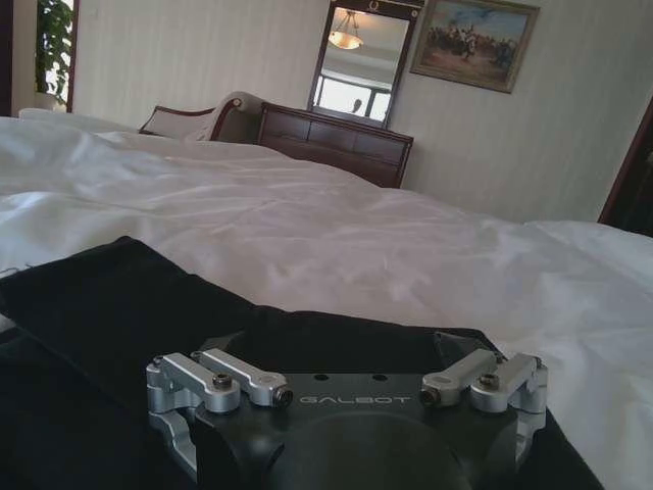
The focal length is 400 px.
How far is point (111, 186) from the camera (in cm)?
52.0
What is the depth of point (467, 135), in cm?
318.3
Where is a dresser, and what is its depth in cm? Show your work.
Location: (370, 152)
Endpoints: (261, 124), (405, 164)
Span in the image = sqrt((405 - 261)^2 + (164 - 124)^2) = 149 px
Physical span ≈ 111.2 cm
Depth = focal length * physical span / span in the image = 400 * 111.2 / 149 = 298.5 cm
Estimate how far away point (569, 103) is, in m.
2.98
